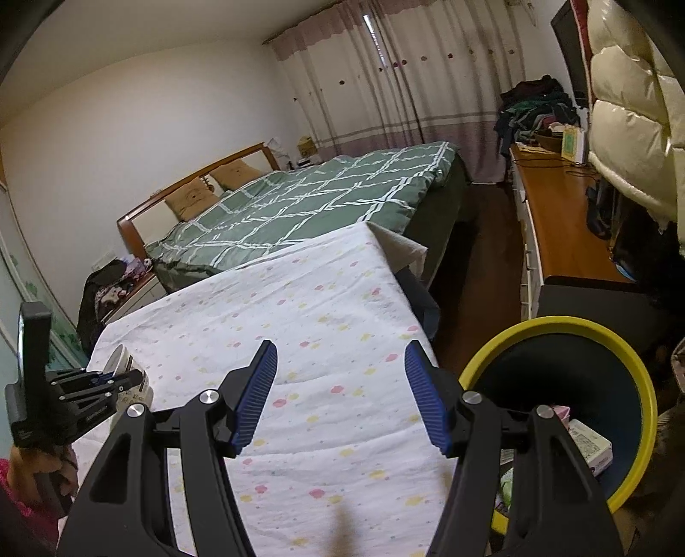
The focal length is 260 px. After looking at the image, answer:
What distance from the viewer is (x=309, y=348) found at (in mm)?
246

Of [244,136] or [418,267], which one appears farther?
[244,136]

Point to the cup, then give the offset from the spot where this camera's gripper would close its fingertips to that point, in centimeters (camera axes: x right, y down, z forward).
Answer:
(129, 364), offset (-24.8, 6.2, 9.3)

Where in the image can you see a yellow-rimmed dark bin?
(599,356)

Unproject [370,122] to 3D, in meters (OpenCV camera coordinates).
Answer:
(0.360, -1.854, 2.676)

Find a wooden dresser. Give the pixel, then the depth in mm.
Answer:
(561, 223), 552 mm

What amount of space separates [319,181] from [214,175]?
132.4 cm

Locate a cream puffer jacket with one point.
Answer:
(630, 107)

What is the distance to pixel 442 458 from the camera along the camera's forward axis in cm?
12.7

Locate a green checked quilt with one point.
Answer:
(308, 201)

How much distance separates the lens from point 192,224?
186.6 cm

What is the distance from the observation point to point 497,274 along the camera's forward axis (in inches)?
52.41

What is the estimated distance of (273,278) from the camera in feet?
1.190

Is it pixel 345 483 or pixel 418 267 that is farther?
pixel 418 267

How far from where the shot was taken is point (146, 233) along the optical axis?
1.857m

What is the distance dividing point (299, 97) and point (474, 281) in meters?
3.118

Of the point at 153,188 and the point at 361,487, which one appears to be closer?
the point at 361,487

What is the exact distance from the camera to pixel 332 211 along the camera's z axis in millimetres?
1083

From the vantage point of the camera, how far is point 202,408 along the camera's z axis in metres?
0.068

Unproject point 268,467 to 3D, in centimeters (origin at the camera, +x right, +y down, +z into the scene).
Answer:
(-5.2, 13.7, 15.2)

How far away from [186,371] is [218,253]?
42.28 inches

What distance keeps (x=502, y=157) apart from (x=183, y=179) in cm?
321.5
